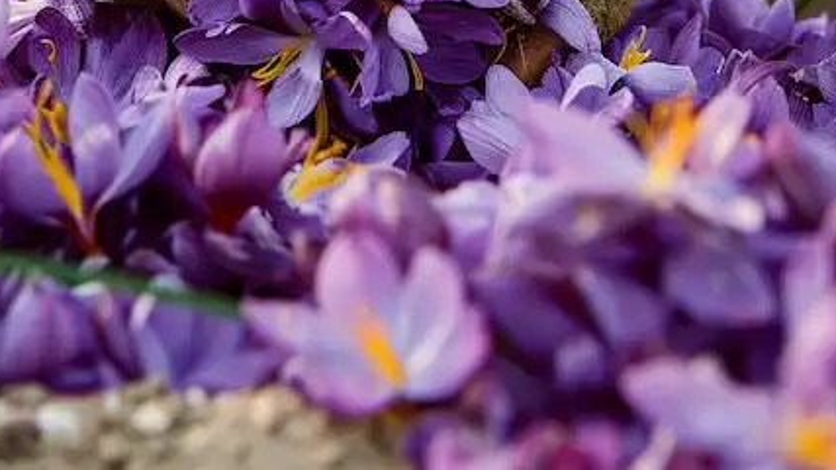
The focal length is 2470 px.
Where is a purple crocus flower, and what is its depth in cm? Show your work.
Location: (376, 329)
Edges: (253, 328), (486, 329)
Size in pixels = √((486 - 253)² + (329 - 328)²) = 233 px
True size ≈ 5.5 cm
Depth = focal length · true size / size in pixels = 2470 · 5.5 / 233 = 58.3 cm
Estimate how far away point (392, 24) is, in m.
0.695
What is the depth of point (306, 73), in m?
0.703
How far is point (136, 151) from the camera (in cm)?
65.3
